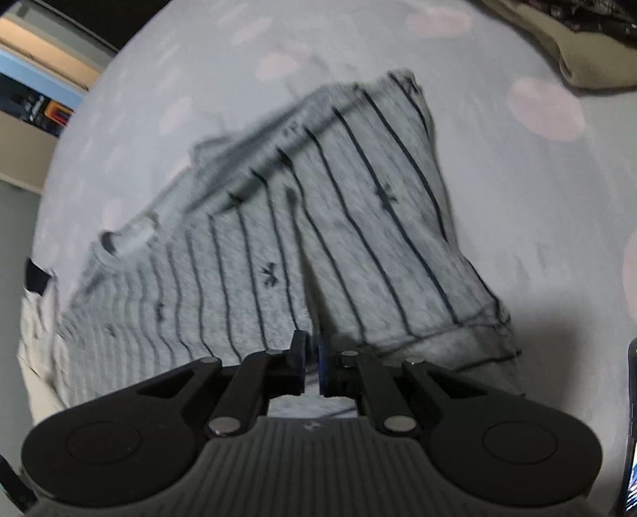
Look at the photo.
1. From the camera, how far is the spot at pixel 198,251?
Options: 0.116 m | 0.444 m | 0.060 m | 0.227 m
0.227 m
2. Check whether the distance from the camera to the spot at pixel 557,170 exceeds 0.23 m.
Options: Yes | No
No
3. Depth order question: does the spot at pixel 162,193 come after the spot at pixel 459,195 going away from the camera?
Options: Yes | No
Yes
